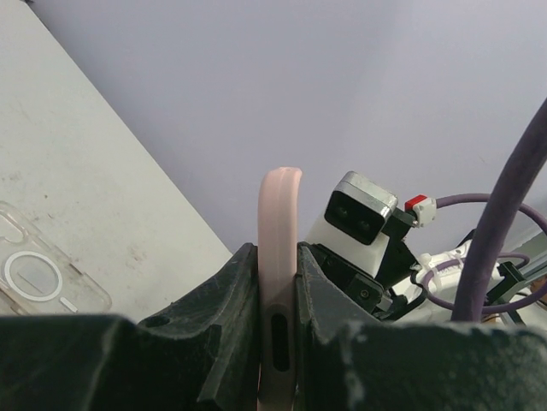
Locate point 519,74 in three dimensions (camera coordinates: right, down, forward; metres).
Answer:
(0.494, -0.262, 0.717)

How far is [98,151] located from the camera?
23.29 inches

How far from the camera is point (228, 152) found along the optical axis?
30.60 inches

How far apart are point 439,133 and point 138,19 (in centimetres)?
64.3

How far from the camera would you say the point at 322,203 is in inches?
31.08

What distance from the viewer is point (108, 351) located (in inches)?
1.32

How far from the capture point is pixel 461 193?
0.773 m

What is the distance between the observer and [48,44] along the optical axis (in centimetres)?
66.5

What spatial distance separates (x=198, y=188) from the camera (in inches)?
31.40

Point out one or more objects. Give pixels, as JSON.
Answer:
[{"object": "clear case", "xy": [24, 274]}]

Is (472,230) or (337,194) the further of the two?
(472,230)

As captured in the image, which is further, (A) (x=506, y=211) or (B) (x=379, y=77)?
(B) (x=379, y=77)

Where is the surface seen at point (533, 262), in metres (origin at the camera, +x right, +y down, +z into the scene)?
(0.536, 0.117, 0.729)

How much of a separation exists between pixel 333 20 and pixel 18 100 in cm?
54.3

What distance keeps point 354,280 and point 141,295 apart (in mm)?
313

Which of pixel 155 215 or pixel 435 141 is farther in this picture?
pixel 435 141

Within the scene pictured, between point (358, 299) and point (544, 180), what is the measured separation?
2.531 ft

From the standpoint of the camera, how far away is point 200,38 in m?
0.733
